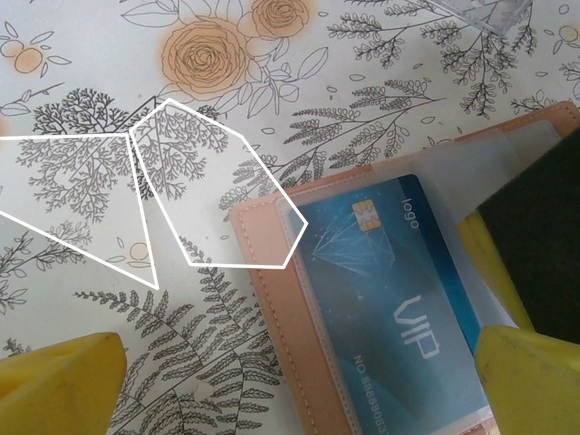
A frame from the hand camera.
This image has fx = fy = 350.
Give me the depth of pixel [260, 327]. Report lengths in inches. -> About 5.3 in.
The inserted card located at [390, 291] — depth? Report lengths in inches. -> About 4.9 in.
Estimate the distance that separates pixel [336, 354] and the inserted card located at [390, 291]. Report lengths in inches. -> About 1.1 in.
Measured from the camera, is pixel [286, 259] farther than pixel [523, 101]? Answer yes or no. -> No.
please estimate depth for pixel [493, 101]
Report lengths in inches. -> About 6.3 in.
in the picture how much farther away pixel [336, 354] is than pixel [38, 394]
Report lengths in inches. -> About 2.2 in.
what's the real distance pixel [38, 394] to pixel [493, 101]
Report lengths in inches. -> About 7.4 in.
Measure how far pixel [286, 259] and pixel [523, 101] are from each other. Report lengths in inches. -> About 5.2 in.
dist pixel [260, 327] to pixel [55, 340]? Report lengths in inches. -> About 3.0 in.
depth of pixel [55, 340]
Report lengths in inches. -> About 5.1 in.
